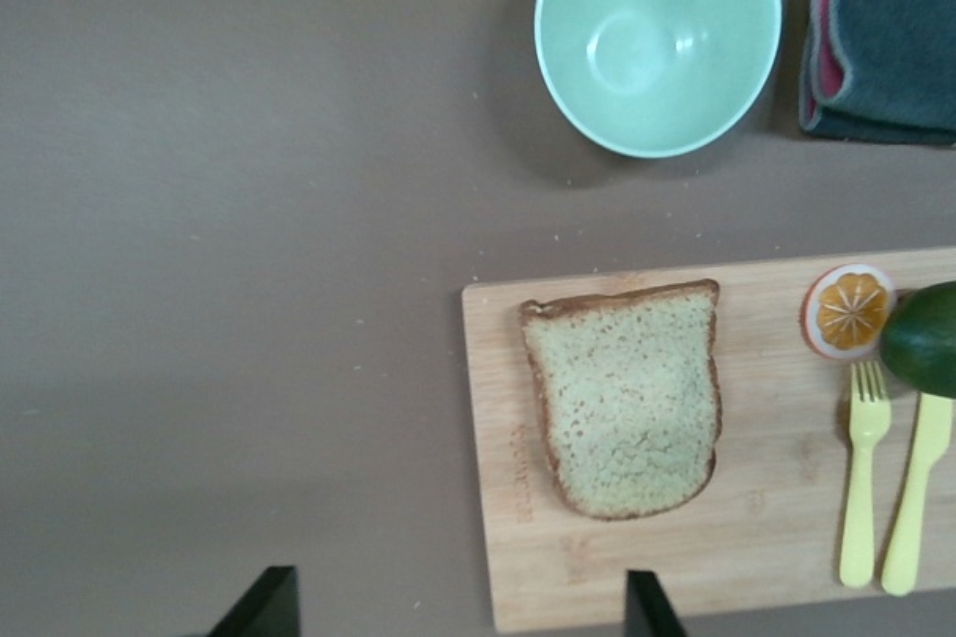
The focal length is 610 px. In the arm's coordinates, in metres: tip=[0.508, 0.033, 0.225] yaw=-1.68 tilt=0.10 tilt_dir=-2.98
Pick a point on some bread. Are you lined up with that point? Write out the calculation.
Bread: at (623, 368)
Where the gripper would land: (475, 389)
Error right in the picture ≈ 0.088 m
Error up in the picture ≈ 0.015 m
Picture right, in the arm's axes = (cos(yaw), sin(yaw)) = (cos(-1.68), sin(-1.68)) = (-0.109, -0.994)
Picture up, in the arm's axes = (-sin(yaw), cos(yaw)) = (0.994, -0.109)
Move = error right * picture right + error up * picture up = 0.088 * (-0.109, -0.994) + 0.015 * (0.994, -0.109) = (0.005, -0.089) m
Target = tip + move = (0.508, 0.033) + (0.005, -0.089) = (0.513, -0.056) m
Length of the move = sqrt(0.005^2 + (-0.089)^2) = 0.089 m
Lined up (within 0.02 m)? 0.089 >= 0.02, so no
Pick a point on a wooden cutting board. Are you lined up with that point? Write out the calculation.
Wooden cutting board: at (752, 544)
Where the gripper would land: (475, 389)
Error right in the picture ≈ 0.183 m
Error up in the picture ≈ -0.114 m
Picture right, in the arm's axes = (cos(yaw), sin(yaw)) = (cos(-1.68), sin(-1.68)) = (-0.109, -0.994)
Picture up, in the arm's axes = (-sin(yaw), cos(yaw)) = (0.994, -0.109)
Move = error right * picture right + error up * picture up = 0.183 * (-0.109, -0.994) + (-0.114) * (0.994, -0.109) = (-0.133, -0.169) m
Target = tip + move = (0.508, 0.033) + (-0.133, -0.169) = (0.375, -0.136) m
Length of the move = sqrt((-0.133)^2 + (-0.169)^2) = 0.215 m
Lined up (within 0.02 m)? 0.215 >= 0.02, so no
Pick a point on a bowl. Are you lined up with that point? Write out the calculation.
Bowl: at (651, 69)
Where the gripper would land: (475, 389)
Error right in the picture ≈ 0.100 m
Error up in the picture ≈ 0.180 m
Picture right, in the arm's axes = (cos(yaw), sin(yaw)) = (cos(-1.68), sin(-1.68)) = (-0.109, -0.994)
Picture up, in the arm's axes = (-sin(yaw), cos(yaw)) = (0.994, -0.109)
Move = error right * picture right + error up * picture up = 0.100 * (-0.109, -0.994) + 0.180 * (0.994, -0.109) = (0.168, -0.119) m
Target = tip + move = (0.508, 0.033) + (0.168, -0.119) = (0.676, -0.086) m
Length of the move = sqrt(0.168^2 + (-0.119)^2) = 0.206 m
Lined up (within 0.02 m)? 0.206 >= 0.02, so no
